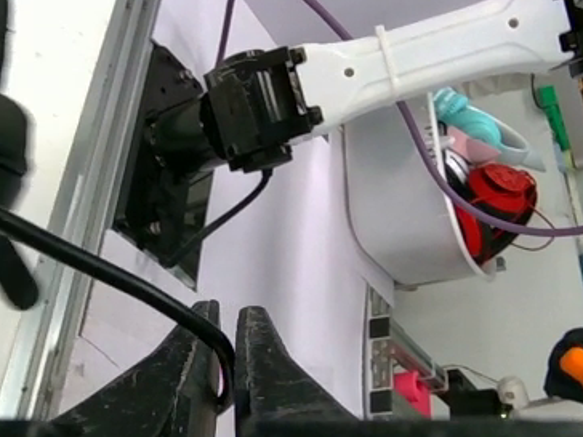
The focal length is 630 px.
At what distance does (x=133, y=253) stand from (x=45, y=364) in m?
0.122

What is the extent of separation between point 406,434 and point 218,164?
501 millimetres

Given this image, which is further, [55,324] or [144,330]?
[144,330]

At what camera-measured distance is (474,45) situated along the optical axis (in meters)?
0.437

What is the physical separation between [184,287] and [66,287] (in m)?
0.134

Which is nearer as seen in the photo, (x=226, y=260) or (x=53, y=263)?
(x=53, y=263)

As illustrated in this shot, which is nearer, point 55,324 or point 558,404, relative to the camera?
point 55,324

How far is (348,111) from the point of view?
1.522 feet

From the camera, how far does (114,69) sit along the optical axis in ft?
1.736

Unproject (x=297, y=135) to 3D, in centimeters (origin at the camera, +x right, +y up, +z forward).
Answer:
(0.3, 6.0, 46.4)

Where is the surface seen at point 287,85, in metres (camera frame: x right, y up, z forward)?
(-0.004, 0.095, 0.458)

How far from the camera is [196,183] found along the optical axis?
1.915 ft

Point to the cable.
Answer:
[74, 260]

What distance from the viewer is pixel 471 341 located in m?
2.263

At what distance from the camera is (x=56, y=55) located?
470 millimetres

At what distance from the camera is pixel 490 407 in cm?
102.7

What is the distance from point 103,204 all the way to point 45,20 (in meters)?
0.145

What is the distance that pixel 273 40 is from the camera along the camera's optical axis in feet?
2.733
